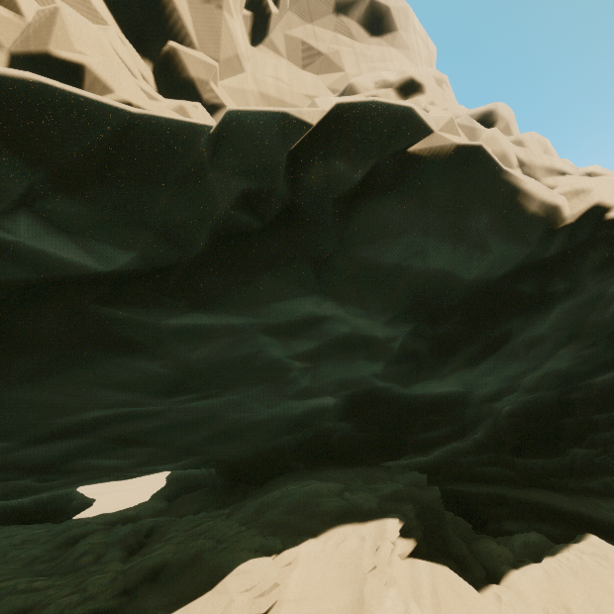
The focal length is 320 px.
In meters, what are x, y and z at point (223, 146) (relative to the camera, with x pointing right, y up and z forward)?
(-0.97, 1.86, 3.63)

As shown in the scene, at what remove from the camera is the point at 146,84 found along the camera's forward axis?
10.1 meters

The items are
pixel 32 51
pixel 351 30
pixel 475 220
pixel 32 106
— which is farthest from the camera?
pixel 351 30

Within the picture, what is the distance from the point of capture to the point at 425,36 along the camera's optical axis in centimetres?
2192

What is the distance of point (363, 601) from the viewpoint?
4132 millimetres

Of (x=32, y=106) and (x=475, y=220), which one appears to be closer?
(x=32, y=106)

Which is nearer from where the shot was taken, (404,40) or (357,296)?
(357,296)

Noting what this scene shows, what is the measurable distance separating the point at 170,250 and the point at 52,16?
9037 millimetres

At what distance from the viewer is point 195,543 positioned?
19.8ft

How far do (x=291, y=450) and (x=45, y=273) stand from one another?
33.1 feet

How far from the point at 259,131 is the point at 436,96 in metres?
7.39

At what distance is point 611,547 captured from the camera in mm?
6639

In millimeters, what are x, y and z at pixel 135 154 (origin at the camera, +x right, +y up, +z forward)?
(-1814, 1602, 3301)

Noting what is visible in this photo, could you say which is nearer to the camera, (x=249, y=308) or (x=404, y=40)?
(x=249, y=308)

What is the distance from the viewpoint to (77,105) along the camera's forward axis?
282 centimetres

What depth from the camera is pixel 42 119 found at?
9.04 ft

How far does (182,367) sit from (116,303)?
201 centimetres

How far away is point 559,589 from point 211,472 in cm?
991

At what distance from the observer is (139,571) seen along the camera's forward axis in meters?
5.66

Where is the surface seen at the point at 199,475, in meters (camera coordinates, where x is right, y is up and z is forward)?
(-4.41, -6.91, 12.98)

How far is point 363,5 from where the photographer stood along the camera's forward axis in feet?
64.3

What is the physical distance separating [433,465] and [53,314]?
49.8ft

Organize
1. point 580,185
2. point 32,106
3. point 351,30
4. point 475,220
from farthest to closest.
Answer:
point 351,30 > point 580,185 > point 475,220 > point 32,106
